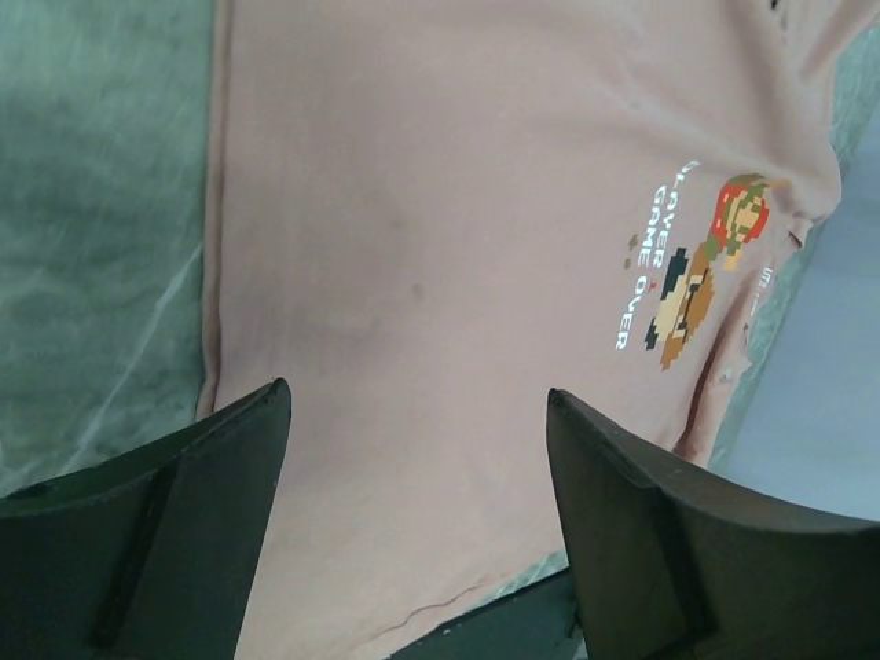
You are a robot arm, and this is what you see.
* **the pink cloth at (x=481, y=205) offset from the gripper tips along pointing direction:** 12.2 cm
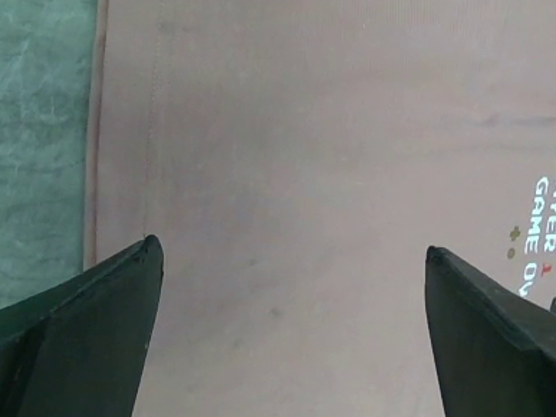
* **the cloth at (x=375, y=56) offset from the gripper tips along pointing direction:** 14.9 cm
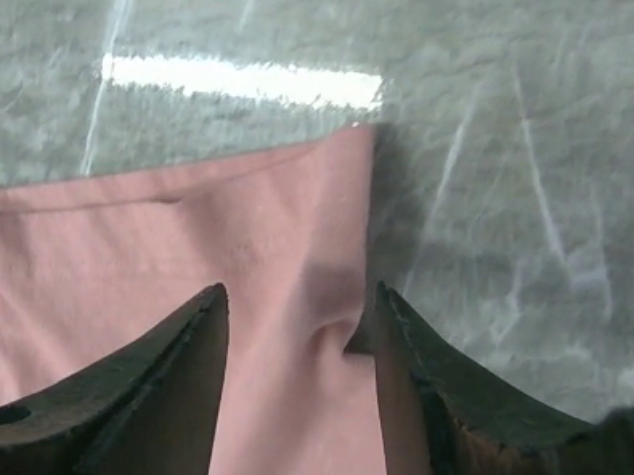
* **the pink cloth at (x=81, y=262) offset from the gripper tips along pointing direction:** 4.8 cm
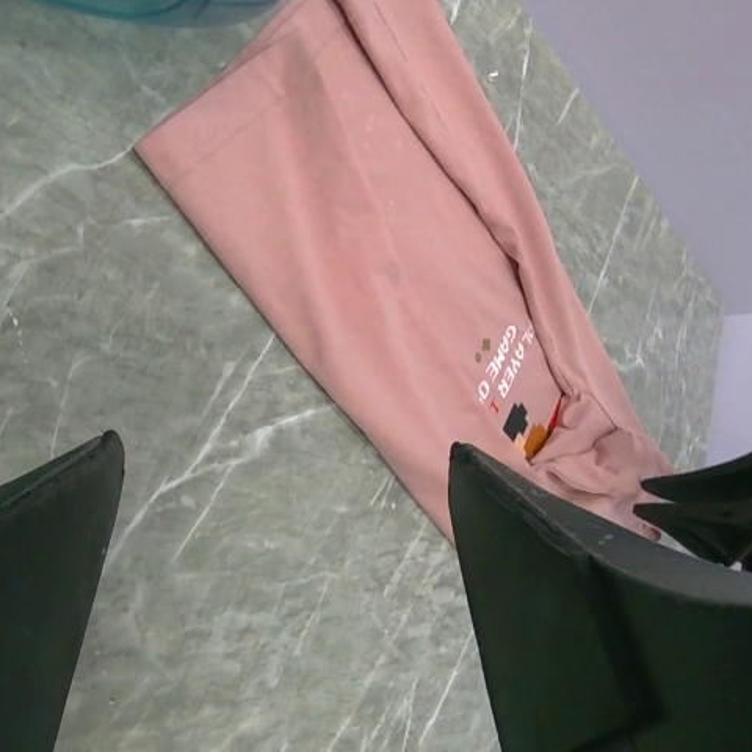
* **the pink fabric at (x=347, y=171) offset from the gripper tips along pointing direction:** 25.4 cm
